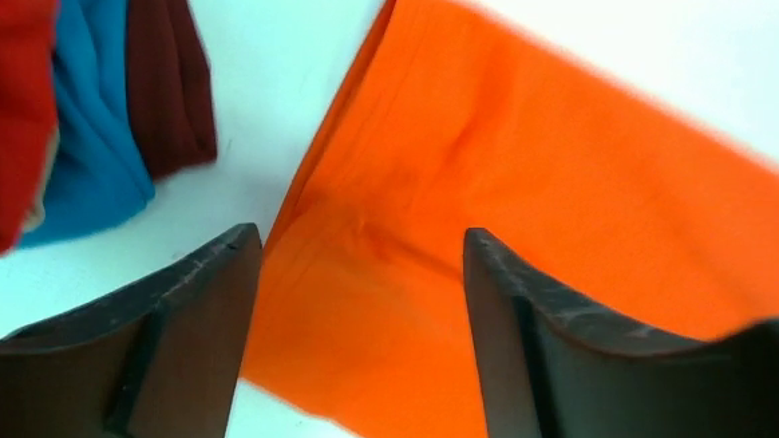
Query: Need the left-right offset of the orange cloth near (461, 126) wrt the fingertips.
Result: About 1.7 in to the right.
